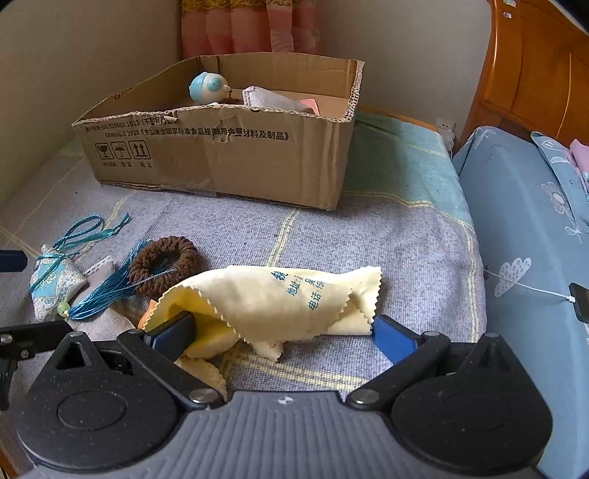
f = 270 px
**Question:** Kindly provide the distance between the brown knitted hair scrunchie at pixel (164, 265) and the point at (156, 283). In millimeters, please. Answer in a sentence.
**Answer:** A string stretched from the brown knitted hair scrunchie at pixel (164, 265) to the point at (156, 283) would measure 21 millimeters.

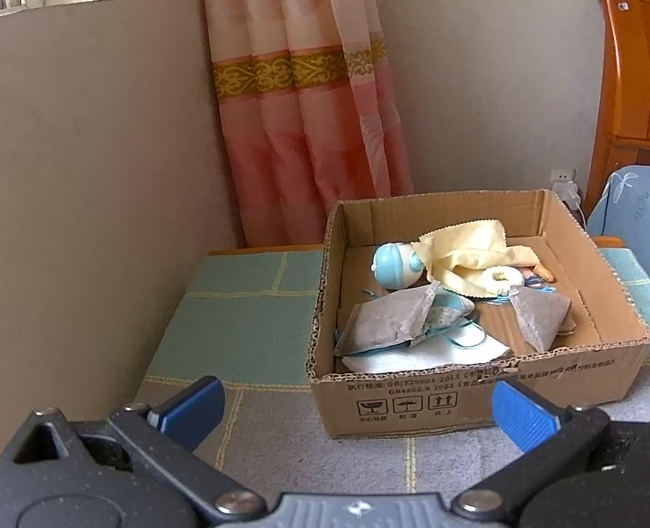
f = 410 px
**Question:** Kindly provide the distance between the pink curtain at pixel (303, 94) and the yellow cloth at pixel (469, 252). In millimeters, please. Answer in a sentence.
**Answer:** A string stretched from the pink curtain at pixel (303, 94) to the yellow cloth at pixel (469, 252) would measure 420 millimeters.

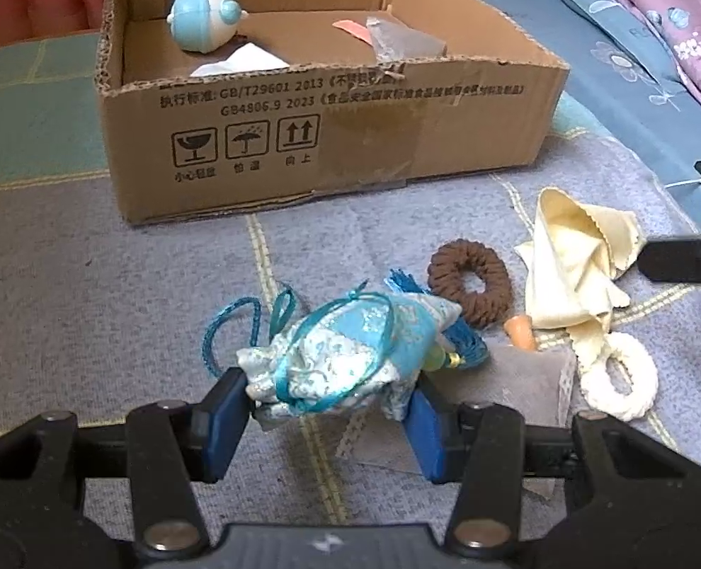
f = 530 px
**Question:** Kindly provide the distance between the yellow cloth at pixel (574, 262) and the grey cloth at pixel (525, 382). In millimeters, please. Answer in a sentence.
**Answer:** A string stretched from the yellow cloth at pixel (574, 262) to the grey cloth at pixel (525, 382) would measure 72 millimeters.

